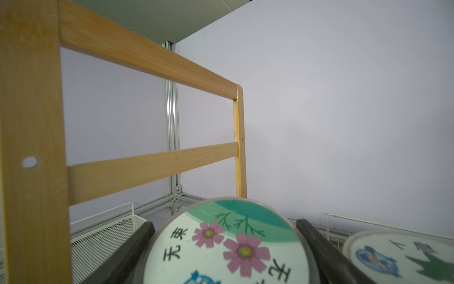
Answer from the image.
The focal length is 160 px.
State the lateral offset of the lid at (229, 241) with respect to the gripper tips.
2 mm right
